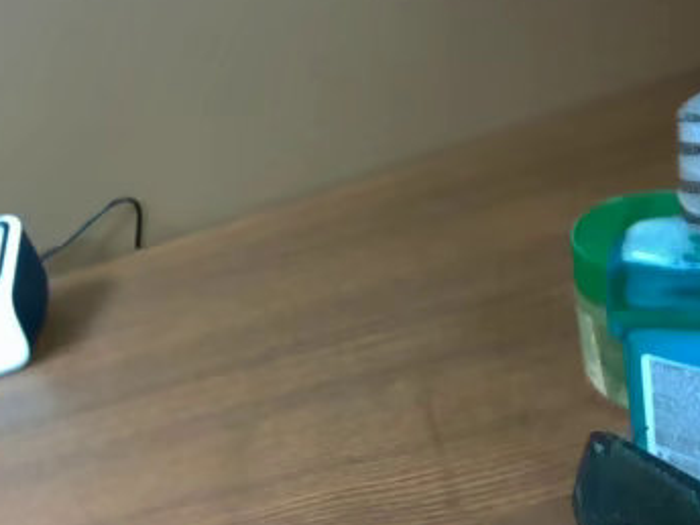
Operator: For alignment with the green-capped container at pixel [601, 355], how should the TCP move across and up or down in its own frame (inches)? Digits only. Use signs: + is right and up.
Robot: [6.1, -4.3]
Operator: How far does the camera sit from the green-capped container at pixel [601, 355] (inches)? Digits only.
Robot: 11.8
